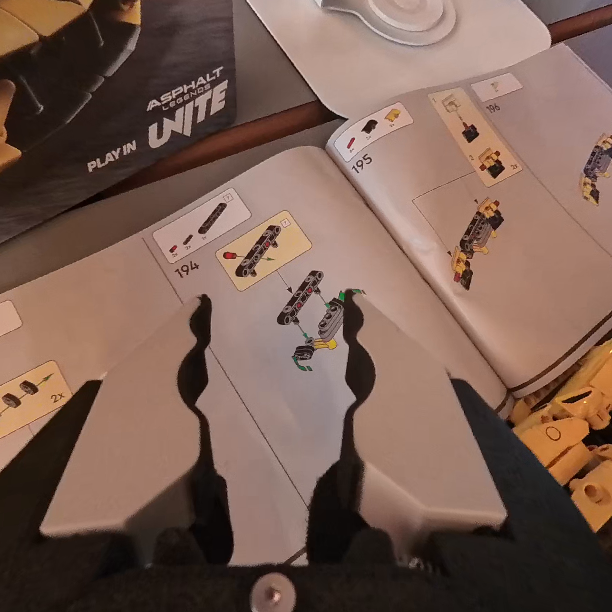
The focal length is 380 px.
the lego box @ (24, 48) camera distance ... 15 cm
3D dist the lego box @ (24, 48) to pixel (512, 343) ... 26 cm
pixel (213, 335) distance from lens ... 20 cm
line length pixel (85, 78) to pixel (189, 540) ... 20 cm
